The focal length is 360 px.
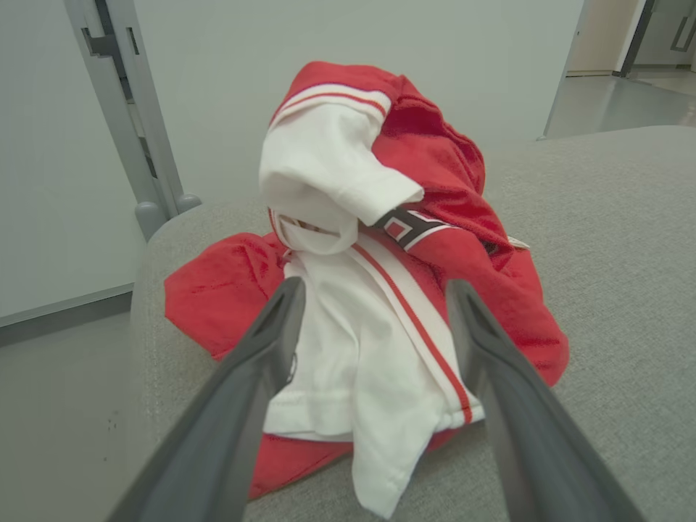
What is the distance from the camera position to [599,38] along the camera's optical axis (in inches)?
121.31

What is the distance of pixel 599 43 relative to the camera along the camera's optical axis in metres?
3.124

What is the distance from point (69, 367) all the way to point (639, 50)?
15.808 feet

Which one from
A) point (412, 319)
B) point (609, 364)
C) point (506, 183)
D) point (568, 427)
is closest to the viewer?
point (568, 427)

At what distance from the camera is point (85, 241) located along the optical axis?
2.067ft

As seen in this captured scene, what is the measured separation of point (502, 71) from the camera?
0.809m

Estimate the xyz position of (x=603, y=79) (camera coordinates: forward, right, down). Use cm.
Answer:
(318.9, 241.0, -171.6)

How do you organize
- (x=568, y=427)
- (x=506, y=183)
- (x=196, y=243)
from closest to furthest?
(x=568, y=427) → (x=196, y=243) → (x=506, y=183)

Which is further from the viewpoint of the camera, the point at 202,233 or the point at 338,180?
the point at 202,233

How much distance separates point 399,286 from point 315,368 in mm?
53

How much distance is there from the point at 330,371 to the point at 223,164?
59.5 cm

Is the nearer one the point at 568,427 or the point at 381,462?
the point at 568,427

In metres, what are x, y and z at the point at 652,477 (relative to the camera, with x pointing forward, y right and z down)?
(0.167, 0.154, 0.109)

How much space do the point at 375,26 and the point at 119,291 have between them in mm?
699

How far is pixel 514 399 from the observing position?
70 mm

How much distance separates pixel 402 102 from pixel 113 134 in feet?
1.858

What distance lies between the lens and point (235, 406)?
0.229ft

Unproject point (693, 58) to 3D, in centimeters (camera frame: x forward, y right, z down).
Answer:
(355.1, 376.6, -221.7)

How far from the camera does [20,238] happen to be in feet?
1.913

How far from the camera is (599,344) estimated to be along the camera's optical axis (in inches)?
8.81

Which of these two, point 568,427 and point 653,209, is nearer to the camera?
point 568,427

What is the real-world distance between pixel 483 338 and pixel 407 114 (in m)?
0.140

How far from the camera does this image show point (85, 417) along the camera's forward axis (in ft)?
1.840
